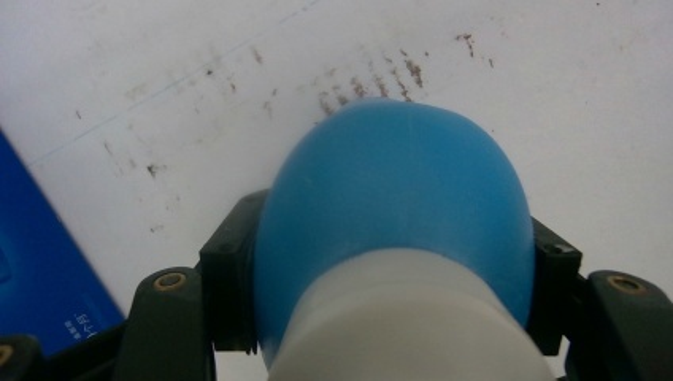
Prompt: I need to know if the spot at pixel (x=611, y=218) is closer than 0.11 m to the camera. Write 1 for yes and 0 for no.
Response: 0

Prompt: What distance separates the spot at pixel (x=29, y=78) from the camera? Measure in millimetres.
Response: 219 mm.

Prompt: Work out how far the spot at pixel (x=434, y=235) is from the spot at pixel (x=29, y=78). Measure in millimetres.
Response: 276 mm.

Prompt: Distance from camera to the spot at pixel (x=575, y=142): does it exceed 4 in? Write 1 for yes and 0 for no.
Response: 1

